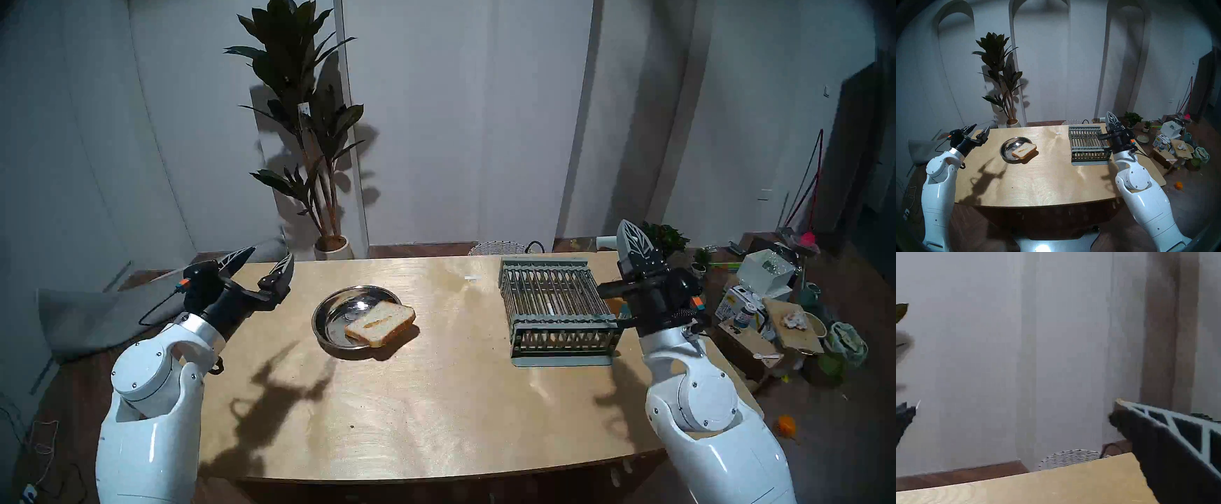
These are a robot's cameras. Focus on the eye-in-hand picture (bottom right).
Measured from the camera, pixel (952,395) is 1.75 meters away.
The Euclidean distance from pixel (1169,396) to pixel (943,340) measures 1.83 meters.
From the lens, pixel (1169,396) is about 2.57 meters away.
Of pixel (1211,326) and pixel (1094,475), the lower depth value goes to pixel (1094,475).
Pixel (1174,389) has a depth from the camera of 2.53 meters.
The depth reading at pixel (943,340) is 1.64 meters.
